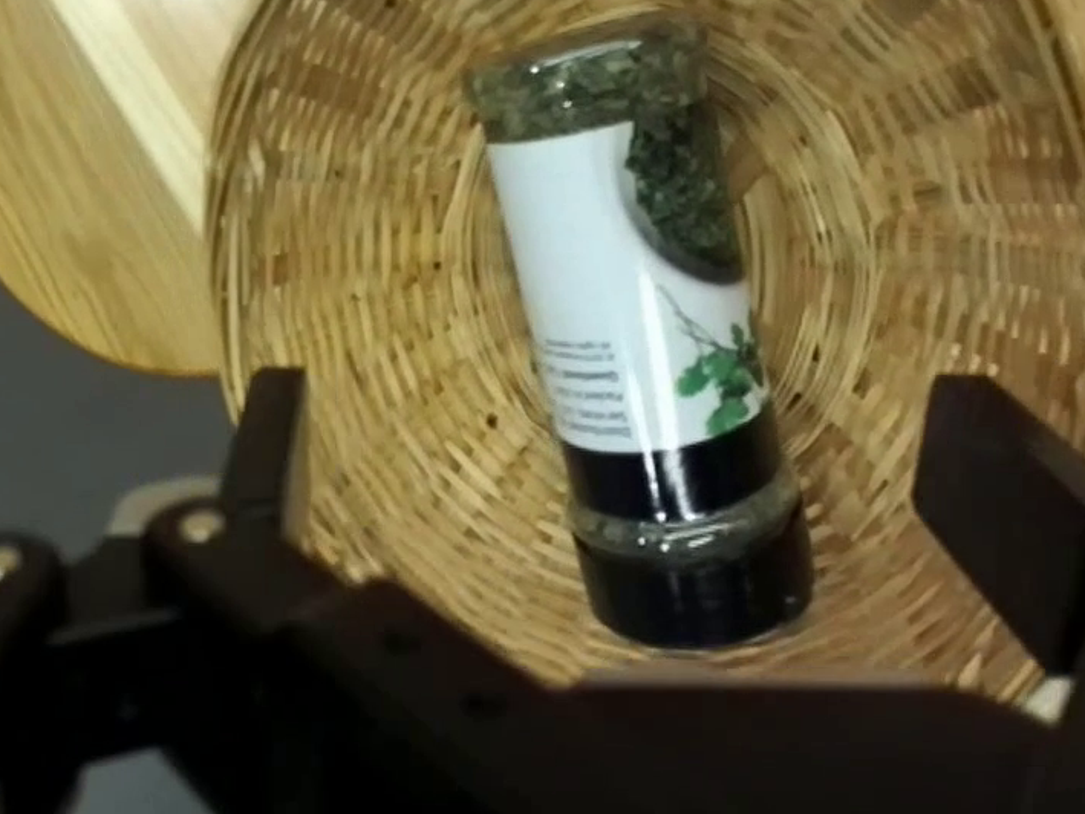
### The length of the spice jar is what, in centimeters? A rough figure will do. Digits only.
13

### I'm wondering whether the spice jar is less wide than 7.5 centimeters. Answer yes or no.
Yes

